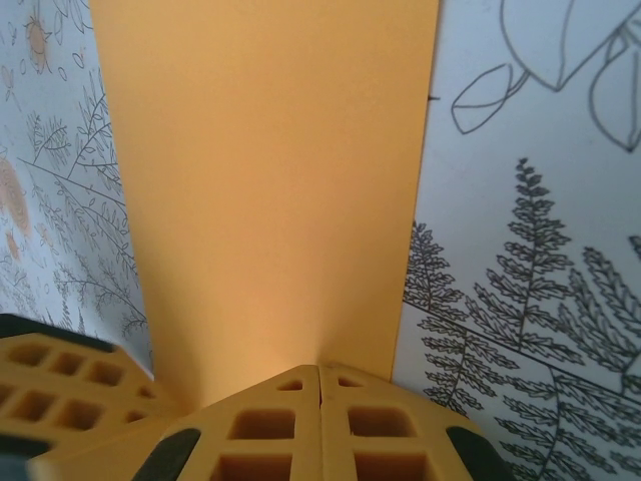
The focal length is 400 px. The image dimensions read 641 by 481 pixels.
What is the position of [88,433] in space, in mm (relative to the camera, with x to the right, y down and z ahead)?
(-64, 53, 107)

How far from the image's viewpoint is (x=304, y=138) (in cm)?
7.5

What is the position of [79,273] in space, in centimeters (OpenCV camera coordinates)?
(-11.6, 1.6, 18.8)

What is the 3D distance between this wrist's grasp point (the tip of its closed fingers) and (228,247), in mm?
41

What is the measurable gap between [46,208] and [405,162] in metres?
0.197

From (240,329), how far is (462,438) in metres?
0.066

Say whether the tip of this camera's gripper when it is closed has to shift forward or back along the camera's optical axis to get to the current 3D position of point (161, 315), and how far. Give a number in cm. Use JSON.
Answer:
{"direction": "forward", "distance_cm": 4.6}

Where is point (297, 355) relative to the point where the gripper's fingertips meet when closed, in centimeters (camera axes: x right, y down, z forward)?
(-0.6, -0.6, 0.3)

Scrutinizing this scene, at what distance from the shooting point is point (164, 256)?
0.125 m

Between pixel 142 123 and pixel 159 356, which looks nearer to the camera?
pixel 142 123

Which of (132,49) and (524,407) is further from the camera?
(132,49)

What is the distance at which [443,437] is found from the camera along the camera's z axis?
61 millimetres

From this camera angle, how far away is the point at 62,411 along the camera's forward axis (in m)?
0.111

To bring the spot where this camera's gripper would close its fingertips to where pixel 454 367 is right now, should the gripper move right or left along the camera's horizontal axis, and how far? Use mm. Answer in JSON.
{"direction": "right", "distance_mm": 23}

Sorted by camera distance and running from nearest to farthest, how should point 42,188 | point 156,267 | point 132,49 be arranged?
point 132,49 < point 156,267 < point 42,188

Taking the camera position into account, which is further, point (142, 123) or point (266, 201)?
point (142, 123)

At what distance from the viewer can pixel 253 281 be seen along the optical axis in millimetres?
99

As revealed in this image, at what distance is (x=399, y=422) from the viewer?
0.072 metres

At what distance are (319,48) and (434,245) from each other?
0.127 ft

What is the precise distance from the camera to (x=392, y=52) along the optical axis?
2.36 inches

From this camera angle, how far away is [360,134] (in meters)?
0.067

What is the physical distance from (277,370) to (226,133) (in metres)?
0.061

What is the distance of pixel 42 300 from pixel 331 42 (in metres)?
0.270

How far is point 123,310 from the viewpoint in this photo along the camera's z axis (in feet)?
0.540

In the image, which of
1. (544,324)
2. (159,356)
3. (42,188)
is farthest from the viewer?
(42,188)

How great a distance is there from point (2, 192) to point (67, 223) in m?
0.102

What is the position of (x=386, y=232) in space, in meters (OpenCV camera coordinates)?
(0.011, -0.001, 0.070)
